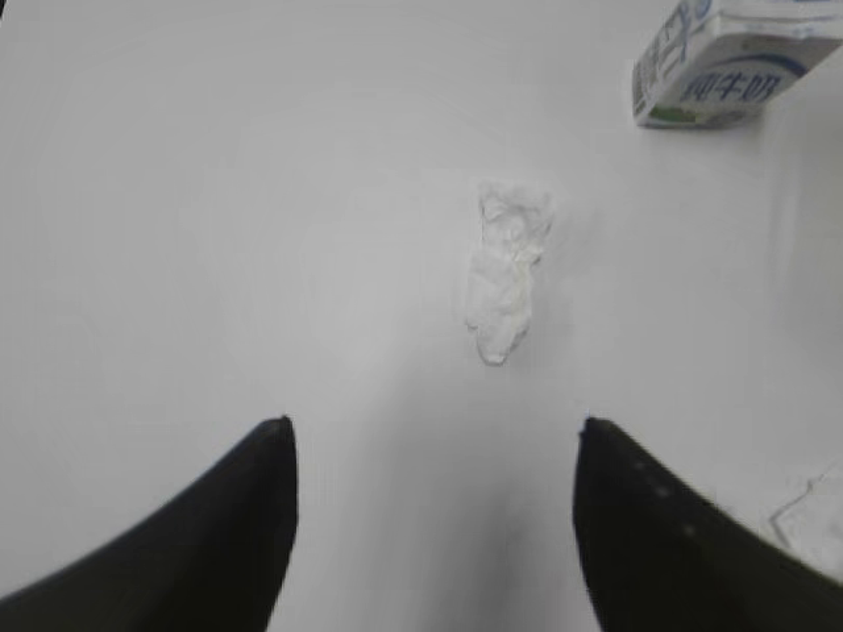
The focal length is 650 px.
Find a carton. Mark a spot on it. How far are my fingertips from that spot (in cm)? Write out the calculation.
Where the fingertips would meet: at (433, 465), depth ≈ 12.0 cm
Carton: at (723, 65), depth ≈ 31.4 cm
Forward = object depth - fingertip depth = 31.4 - 12.0 = 19.4 cm
Right of the fingertips ≈ 14.3 cm
Down from the fingertips ≈ -14.2 cm
Distance = sqrt(forward^2 + right^2 + down^2) = sqrt(19.4^2 + 14.3^2 + (-14.2)^2) = 28.0 cm
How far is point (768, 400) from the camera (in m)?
0.360
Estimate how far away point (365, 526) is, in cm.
35.4
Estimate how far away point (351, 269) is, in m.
0.370
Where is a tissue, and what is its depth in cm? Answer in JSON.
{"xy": [505, 270], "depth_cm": 35.1}
